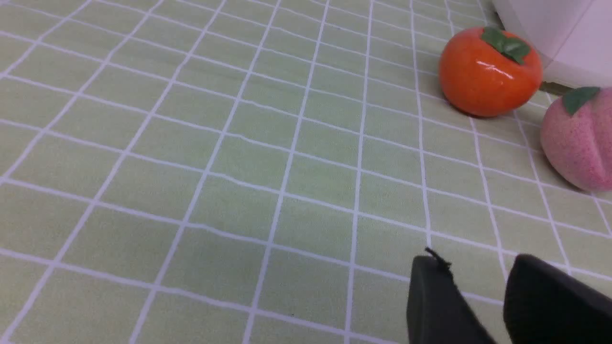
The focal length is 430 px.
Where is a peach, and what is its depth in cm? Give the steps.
Pixel: (578, 144)
Opposite edges: (575, 89), (575, 186)
Size in the image = 186 - 89 = 97 px
Real size ≈ 7.2 cm
Depth = focal length × real size / size in the image = 430 × 7.2 / 97 = 31.9 cm
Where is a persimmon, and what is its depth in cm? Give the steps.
Pixel: (490, 72)
Opposite edges: (440, 55), (537, 91)
Size in the image = √((537 - 440)² + (91 - 55)²) = 103 px
Real size ≈ 8.1 cm
Depth = focal length × real size / size in the image = 430 × 8.1 / 103 = 33.8 cm
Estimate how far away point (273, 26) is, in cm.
39.5
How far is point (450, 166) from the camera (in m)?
0.32
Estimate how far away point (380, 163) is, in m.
0.30
